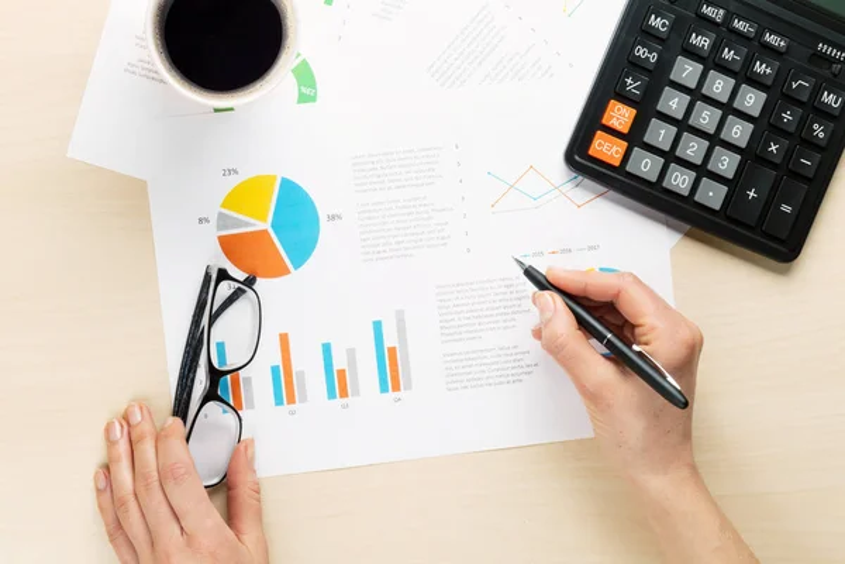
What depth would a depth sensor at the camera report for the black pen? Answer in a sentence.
From where the picture was taken, the black pen is about 63 centimeters away.
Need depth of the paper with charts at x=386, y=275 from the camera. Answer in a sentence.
In this image, the depth of the paper with charts at x=386, y=275 is roughly 67 centimeters.
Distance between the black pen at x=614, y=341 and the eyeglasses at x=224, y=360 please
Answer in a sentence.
Between the black pen at x=614, y=341 and the eyeglasses at x=224, y=360, the distance is 23 centimeters.
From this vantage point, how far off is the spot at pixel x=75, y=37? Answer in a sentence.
Seen from the camera, the spot at pixel x=75, y=37 lies at a depth of 65 centimeters.
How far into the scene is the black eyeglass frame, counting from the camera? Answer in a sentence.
The z-distance from the camera to the black eyeglass frame is 67 centimeters.
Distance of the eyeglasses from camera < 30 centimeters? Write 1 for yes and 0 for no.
0
